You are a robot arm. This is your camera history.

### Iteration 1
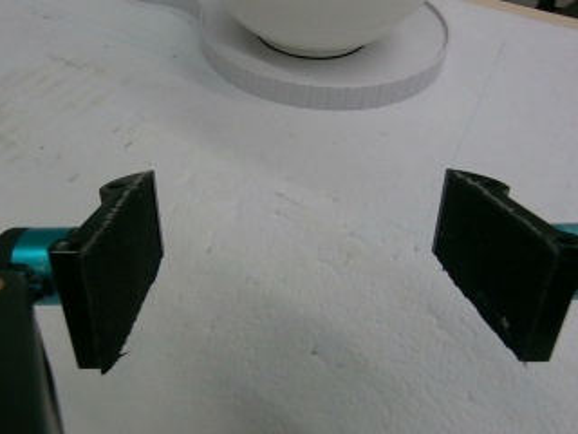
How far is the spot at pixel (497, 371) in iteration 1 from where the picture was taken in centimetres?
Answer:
13.7

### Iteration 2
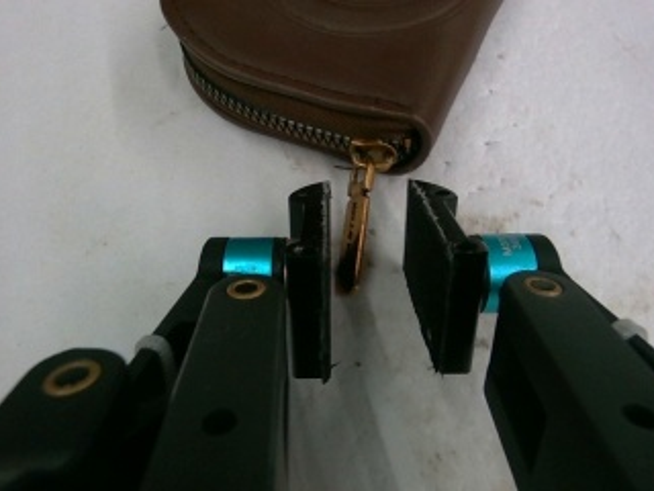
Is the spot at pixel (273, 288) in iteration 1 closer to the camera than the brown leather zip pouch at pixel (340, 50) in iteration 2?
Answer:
no

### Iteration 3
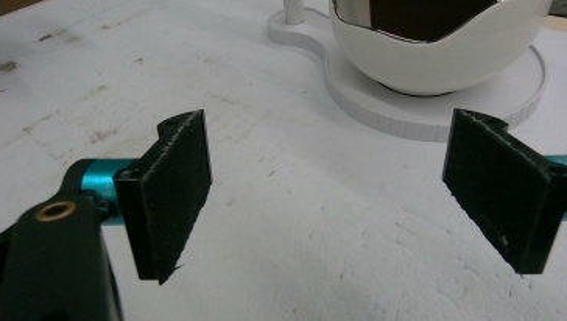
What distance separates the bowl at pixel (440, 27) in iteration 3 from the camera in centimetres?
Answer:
23.6
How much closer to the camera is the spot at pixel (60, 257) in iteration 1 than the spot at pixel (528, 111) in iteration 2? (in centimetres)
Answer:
6.7
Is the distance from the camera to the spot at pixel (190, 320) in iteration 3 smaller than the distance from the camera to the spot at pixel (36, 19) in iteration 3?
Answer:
yes
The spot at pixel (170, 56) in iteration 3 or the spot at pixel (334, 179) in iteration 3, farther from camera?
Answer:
spot at pixel (170, 56) in iteration 3
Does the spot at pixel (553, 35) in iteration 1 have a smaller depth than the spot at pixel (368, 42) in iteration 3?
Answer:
no
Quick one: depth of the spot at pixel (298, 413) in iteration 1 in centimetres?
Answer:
12.4
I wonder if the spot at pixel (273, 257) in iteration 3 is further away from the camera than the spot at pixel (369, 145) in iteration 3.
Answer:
no
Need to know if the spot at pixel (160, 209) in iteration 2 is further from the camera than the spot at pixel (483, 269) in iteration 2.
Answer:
yes
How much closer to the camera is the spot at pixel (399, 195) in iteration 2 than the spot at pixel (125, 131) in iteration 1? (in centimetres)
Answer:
8.6
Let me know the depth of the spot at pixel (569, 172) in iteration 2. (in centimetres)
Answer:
12.4
